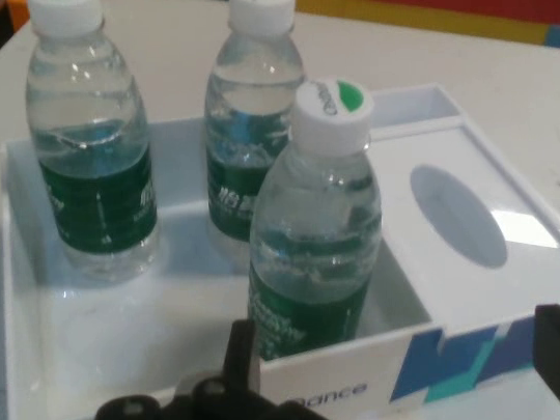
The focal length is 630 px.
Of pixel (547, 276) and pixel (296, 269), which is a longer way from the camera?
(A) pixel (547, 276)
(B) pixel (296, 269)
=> (A)
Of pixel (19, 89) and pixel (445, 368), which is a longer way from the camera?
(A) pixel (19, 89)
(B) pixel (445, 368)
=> (A)
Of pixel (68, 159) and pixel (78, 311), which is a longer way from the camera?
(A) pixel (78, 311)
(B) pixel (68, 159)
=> (A)
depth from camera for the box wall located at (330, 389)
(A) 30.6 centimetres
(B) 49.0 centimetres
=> (A)
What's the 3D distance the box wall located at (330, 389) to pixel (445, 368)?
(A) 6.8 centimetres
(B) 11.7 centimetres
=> (A)
